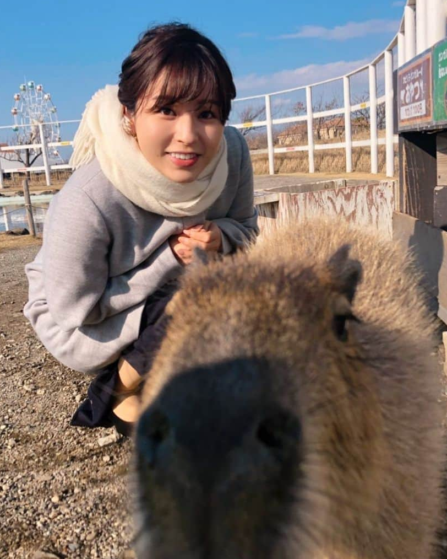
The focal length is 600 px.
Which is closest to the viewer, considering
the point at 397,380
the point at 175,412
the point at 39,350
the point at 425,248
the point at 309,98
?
the point at 175,412

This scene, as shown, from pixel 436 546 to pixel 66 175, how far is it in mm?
27592

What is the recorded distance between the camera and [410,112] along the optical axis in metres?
4.15

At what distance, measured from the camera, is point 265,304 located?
1.33 metres

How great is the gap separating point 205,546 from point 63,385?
11.2 ft

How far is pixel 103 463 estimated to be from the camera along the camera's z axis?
3.12 meters

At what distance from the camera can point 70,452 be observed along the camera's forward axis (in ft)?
10.7

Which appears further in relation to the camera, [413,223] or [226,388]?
[413,223]

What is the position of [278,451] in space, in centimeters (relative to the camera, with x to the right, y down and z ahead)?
(10, 30, 105)

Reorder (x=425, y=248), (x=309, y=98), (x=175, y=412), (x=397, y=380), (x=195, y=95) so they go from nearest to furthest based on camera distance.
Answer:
(x=175, y=412) → (x=397, y=380) → (x=195, y=95) → (x=425, y=248) → (x=309, y=98)

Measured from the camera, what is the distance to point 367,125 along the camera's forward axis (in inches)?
718

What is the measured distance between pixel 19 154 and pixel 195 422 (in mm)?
32293

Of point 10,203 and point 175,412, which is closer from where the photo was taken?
point 175,412

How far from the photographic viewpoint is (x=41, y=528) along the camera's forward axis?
260 cm

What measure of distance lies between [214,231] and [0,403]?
2167 millimetres

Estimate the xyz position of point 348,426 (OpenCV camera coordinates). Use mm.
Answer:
(275, 325, 1321)

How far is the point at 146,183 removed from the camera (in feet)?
8.15

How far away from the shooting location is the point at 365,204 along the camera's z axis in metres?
5.26

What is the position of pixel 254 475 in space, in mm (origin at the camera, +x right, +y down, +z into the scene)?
(52, 326, 997)

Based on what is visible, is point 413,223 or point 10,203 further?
point 10,203

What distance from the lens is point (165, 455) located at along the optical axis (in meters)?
1.05

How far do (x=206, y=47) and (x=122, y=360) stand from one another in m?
1.38

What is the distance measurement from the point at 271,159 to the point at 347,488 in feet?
49.5
